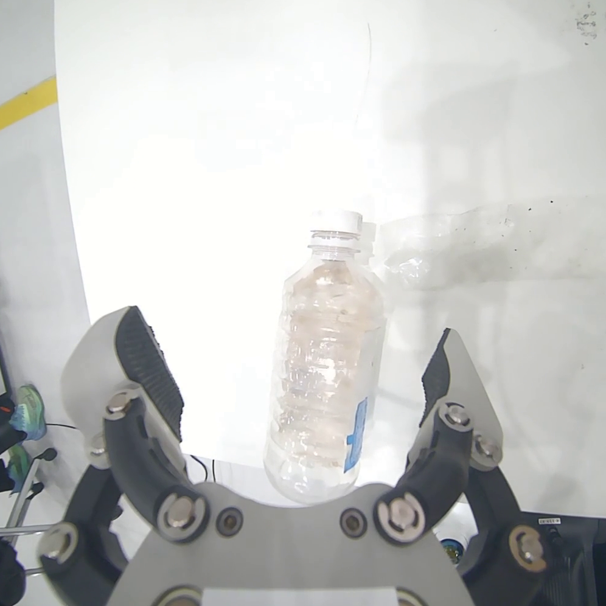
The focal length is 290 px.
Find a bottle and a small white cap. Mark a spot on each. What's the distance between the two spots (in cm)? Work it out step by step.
Bottle: pixel (332, 304), depth: about 19.7 cm
Small white cap: pixel (345, 221), depth: about 18.3 cm
Difference across the image: about 5.2 cm
Depth difference = 19.7 - 18.3 = 1.4 cm
Total distance = sqrt(difference across the image^2 + depth difference^2) = sqrt(5.2^2 + 1.4^2) = 5.4 cm
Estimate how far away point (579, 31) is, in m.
0.14
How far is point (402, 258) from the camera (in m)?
0.19
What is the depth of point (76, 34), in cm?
23.1
